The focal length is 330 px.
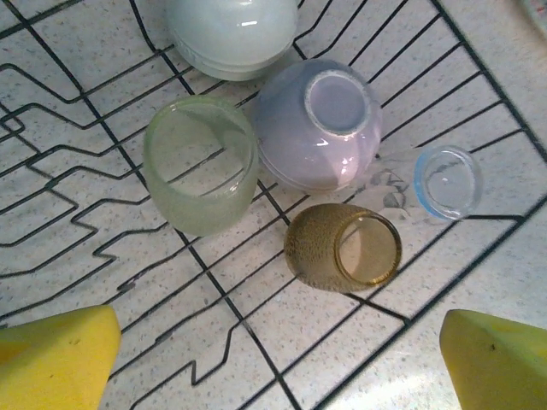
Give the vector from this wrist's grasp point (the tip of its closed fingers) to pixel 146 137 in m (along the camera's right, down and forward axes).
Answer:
(-0.064, -0.067, 0.070)

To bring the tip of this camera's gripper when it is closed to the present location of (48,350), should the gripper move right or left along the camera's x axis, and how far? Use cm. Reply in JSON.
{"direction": "left", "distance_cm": 4.7}

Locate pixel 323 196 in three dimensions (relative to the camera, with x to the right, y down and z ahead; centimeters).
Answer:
(4.8, -0.8, 32.3)

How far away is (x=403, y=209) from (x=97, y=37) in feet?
1.015

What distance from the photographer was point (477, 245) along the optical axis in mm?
347

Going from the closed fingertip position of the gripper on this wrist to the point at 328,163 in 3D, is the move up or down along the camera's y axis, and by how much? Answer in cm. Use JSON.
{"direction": "up", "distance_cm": 6.5}

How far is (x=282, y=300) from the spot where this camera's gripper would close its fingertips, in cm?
21.7

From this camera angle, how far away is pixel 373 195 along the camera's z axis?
278 millimetres

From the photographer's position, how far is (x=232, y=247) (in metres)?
0.302

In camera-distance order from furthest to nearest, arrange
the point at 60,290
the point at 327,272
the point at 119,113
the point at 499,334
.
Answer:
the point at 119,113 > the point at 60,290 > the point at 327,272 > the point at 499,334

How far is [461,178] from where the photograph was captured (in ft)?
0.789

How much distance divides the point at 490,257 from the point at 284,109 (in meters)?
0.275

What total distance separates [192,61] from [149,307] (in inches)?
8.38

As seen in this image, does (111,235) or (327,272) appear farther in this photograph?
(111,235)

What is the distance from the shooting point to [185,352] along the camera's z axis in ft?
0.929

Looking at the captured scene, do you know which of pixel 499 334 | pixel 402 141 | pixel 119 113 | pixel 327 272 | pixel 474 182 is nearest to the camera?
pixel 499 334

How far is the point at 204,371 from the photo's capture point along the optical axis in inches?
11.17

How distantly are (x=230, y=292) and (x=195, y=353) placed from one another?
59 millimetres

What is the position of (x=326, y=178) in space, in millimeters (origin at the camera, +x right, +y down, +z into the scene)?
(41, -21, 259)

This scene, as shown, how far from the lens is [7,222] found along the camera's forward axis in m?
0.272

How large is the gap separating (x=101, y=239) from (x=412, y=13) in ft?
1.311

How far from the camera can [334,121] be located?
0.236m

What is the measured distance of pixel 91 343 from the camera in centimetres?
8.2

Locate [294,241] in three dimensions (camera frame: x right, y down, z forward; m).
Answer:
(0.016, 0.028, 0.256)

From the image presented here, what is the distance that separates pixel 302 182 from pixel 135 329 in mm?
187

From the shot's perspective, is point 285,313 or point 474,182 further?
point 285,313
